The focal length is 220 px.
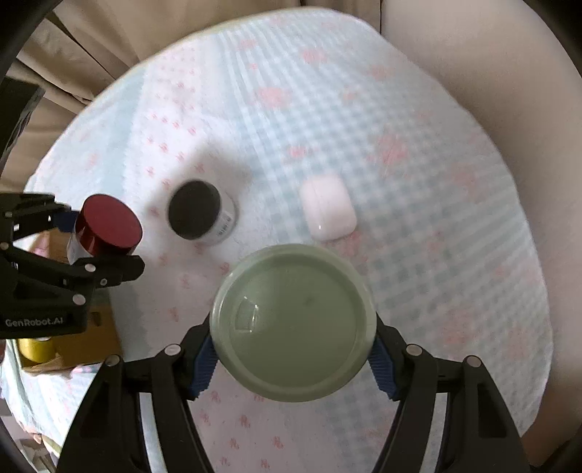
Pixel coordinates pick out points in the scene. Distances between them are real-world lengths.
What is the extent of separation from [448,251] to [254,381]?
217 millimetres

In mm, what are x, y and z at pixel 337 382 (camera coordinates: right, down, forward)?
(19, 57, 79)

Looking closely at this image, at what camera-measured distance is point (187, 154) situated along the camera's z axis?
0.249 m

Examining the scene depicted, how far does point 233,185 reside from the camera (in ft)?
0.761

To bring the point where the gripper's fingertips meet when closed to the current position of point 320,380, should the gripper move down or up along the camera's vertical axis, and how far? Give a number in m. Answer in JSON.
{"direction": "down", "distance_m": 0.020}

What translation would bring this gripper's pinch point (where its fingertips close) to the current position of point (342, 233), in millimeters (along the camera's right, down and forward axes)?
(48, -49, 78)

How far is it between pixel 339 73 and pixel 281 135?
156 millimetres

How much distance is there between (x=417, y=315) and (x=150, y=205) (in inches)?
13.00

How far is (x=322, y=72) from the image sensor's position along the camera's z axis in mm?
257

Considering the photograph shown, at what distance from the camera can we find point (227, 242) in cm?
22.1

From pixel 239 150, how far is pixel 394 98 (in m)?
0.228

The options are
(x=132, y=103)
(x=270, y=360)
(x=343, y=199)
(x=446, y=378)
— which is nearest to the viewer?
(x=446, y=378)

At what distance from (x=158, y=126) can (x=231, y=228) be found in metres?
0.233

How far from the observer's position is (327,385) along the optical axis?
0.079 m

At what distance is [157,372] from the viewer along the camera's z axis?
0.058 m

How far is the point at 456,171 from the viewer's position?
0.207 meters

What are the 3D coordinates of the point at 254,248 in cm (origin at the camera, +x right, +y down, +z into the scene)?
(-3.6, 0.2, 21.6)

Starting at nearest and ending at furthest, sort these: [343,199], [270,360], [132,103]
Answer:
[270,360]
[343,199]
[132,103]

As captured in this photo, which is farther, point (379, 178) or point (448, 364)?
point (379, 178)

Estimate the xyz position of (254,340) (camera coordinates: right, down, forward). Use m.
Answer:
(-0.016, 0.039, 0.087)

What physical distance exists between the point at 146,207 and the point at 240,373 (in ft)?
0.834

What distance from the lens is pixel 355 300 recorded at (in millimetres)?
89

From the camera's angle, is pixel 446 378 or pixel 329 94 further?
pixel 329 94

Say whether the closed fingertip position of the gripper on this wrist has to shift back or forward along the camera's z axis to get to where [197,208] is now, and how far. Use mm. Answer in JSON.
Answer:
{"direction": "forward", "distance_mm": 61}

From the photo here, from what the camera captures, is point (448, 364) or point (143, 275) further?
point (143, 275)

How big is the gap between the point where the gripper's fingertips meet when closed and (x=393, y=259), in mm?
120

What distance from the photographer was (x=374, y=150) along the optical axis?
0.725 ft
